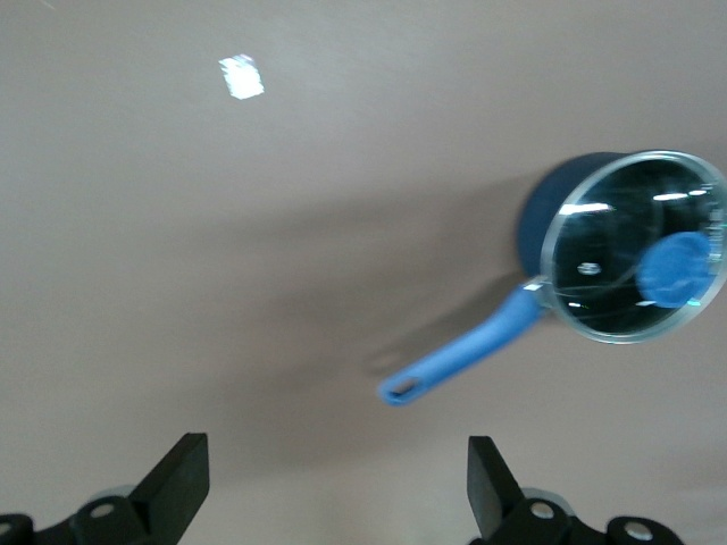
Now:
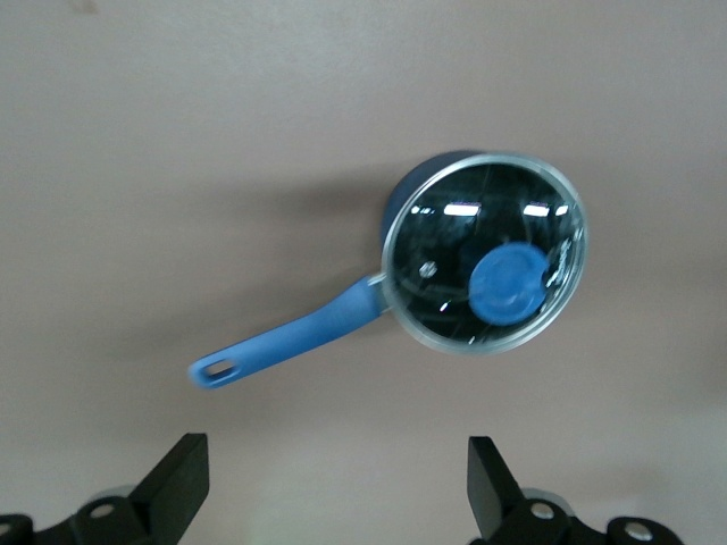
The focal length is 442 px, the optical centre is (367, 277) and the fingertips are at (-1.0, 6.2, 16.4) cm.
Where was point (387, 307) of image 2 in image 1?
[549, 309]
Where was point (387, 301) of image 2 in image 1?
[551, 303]
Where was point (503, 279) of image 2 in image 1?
[671, 266]
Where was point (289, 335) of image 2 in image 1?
[465, 346]
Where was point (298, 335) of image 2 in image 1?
[472, 345]
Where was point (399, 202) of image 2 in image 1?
[544, 212]
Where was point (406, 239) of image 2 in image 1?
[565, 243]
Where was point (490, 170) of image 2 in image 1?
[638, 169]
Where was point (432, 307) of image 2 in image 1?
[593, 303]
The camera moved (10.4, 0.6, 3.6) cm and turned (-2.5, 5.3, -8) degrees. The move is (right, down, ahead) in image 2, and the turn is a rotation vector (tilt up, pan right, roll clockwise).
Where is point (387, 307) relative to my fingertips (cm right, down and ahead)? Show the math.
Same point in image 1: (549, 309)
Lens distortion: small
Corrected for the turn = (549, 309) rotated by (2.5, -5.3, 8) degrees = (498, 310)
Parallax in x = 498 - 387 = 111 px
Pixels from centre = 498 - 367 = 131 px
Depth = (focal length × move right - pixels from centre × move ahead) / parallax = (442 × 10.4 - 131 × 3.6) / 111 = (4596.8 - 471.6) / 111 = 4125.2 / 111 = 37.2 cm
Right of the camera = (x - centre x) × depth / focal length = (387 - 367) × 37.2 / 442 = 1.7 cm
Down from the camera = (y - centre y) × depth / focal length = (307 - 277) × 37.2 / 442 = 2.5 cm
From the fingertips = (right, down, depth) - fingertips = (1.7, 2.5, 37.2) - (-1.0, 6.2, 16.4) = (2.7, -3.7, 20.8) cm
Between the fingers? no
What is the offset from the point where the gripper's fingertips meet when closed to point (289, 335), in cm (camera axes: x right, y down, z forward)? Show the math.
Same point in image 1: (465, 346)
Lens distortion: small
Corrected for the turn = (465, 346) rotated by (2.5, -5.3, 8) degrees = (414, 335)
Parallax in x = 414 - 289 = 125 px
Pixels from centre = 414 - 367 = 47 px
Depth = (focal length × move right - pixels from centre × move ahead) / parallax = (442 × 10.4 - 47 × 3.6) / 125 = (4596.8 - 169.2) / 125 = 4427.6 / 125 = 35.4 cm
Right of the camera = (x - centre x) × depth / focal length = (289 - 367) × 35.4 / 442 = -6.2 cm
Down from the camera = (y - centre y) × depth / focal length = (335 - 277) × 35.4 / 442 = 4.6 cm
From the fingertips = (right, down, depth) - fingertips = (-6.2, 4.6, 35.4) - (-1.0, 6.2, 16.4) = (-5.2, -1.6, 19.0) cm
Between the fingers? no
